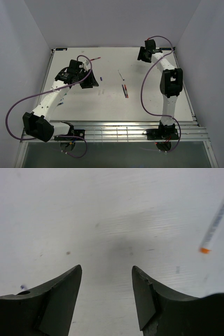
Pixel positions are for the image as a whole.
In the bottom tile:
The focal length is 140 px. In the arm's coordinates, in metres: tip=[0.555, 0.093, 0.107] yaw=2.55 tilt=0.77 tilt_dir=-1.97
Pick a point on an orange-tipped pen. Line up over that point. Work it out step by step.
Orange-tipped pen: at (210, 232)
Spot straight below the gripper: (118, 257)
Error right in the image ≈ 0.140 m
Error up in the image ≈ 0.042 m
Image right, in the arm's axes = (cos(yaw), sin(yaw)) = (cos(2.55), sin(2.55)) = (-0.830, 0.558)
Image up, in the arm's axes = (-sin(yaw), cos(yaw)) = (-0.558, -0.830)
Move = error right × image right + error up × image up = 0.140 × (-0.830, 0.558) + 0.042 × (-0.558, -0.830) = (-0.140, 0.043) m
Target = tip + move = (0.555, 0.093) + (-0.140, 0.043) = (0.415, 0.136) m
Distance to move = √((-0.140)² + 0.043²) = 0.146 m
Lined up to begin with (within 0.02 m)? 0.146 ≥ 0.02, so no
